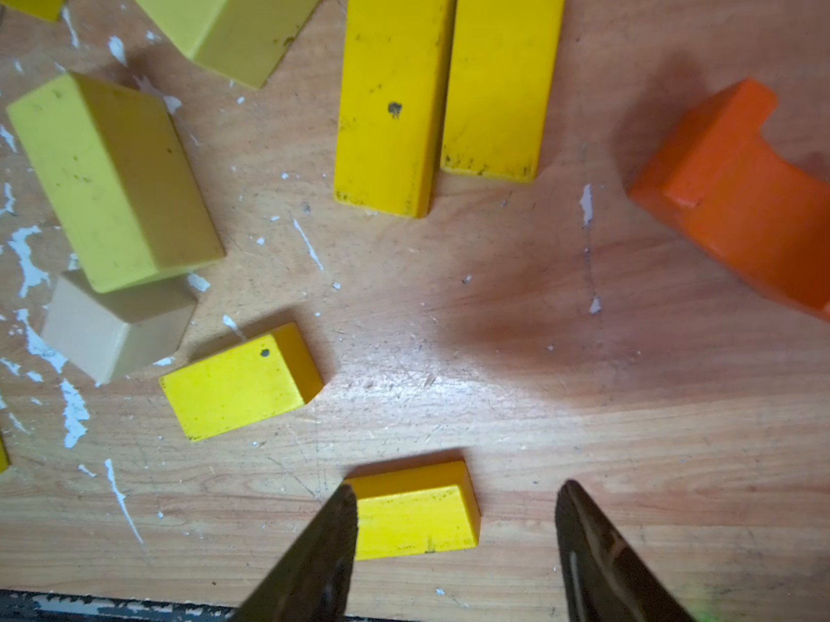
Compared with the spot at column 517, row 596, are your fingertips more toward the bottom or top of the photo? Top.
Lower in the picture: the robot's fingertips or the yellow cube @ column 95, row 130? The robot's fingertips.
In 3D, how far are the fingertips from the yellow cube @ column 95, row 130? 15 cm.
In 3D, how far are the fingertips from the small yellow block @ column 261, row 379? 9 cm.
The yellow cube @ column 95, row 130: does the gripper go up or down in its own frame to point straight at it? Up.
